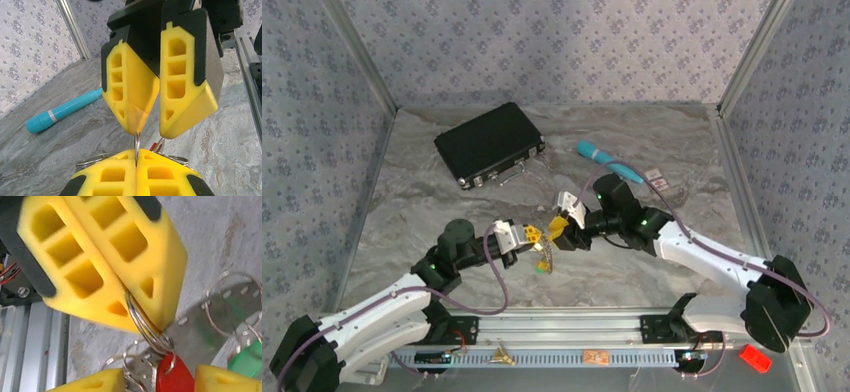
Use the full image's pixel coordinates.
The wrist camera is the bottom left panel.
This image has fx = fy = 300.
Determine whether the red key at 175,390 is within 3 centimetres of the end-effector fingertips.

yes

